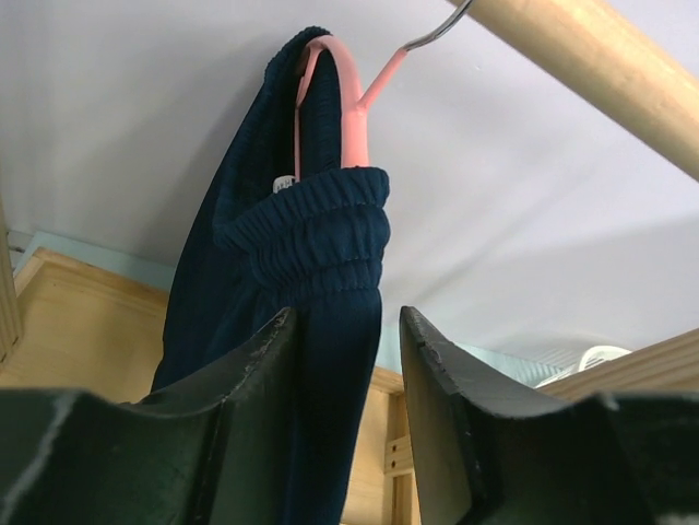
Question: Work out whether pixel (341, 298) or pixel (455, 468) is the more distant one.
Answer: Farther: pixel (341, 298)

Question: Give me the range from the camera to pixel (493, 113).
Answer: I'd estimate 0.425 m.

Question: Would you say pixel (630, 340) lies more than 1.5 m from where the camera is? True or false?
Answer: False.

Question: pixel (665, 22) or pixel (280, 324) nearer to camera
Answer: Pixel (280, 324) is closest.

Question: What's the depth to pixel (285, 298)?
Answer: The camera is 0.151 m from pixel (285, 298).

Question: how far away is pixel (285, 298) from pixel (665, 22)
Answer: The distance is about 0.415 m.

